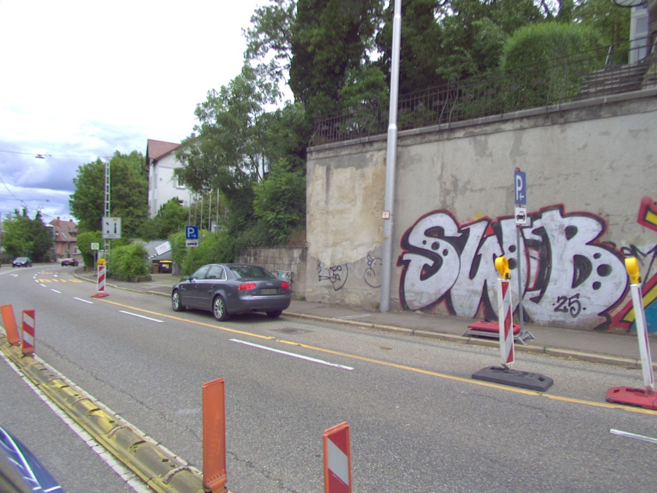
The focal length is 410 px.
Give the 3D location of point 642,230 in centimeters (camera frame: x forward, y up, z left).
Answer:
(717, 27, -562)

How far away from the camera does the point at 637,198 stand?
7188mm

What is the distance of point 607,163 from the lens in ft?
24.6

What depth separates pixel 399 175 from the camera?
35.2ft

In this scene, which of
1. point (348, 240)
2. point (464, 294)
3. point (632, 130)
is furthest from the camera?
point (348, 240)

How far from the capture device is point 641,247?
714cm

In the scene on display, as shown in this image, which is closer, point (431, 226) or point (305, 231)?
point (431, 226)

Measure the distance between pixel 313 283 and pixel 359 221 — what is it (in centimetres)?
264

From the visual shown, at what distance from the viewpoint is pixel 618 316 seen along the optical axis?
24.2 feet

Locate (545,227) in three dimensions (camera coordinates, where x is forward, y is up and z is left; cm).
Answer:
(822, 38, -440)

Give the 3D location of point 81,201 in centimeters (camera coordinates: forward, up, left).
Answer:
(4740, 482, 2739)

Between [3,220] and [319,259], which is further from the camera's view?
[3,220]

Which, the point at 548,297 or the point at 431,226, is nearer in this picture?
the point at 548,297

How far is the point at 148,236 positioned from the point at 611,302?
4650 centimetres

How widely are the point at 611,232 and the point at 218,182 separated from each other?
1300 centimetres

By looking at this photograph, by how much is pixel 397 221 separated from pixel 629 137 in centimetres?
518

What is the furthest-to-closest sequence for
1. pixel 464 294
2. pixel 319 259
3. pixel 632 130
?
1. pixel 319 259
2. pixel 464 294
3. pixel 632 130

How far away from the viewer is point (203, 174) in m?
18.2

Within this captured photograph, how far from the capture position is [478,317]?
30.2 feet

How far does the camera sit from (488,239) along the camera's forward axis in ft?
29.7

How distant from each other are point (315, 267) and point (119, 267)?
21596mm

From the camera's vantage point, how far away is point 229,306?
32.4ft

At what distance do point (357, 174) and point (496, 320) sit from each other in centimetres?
540
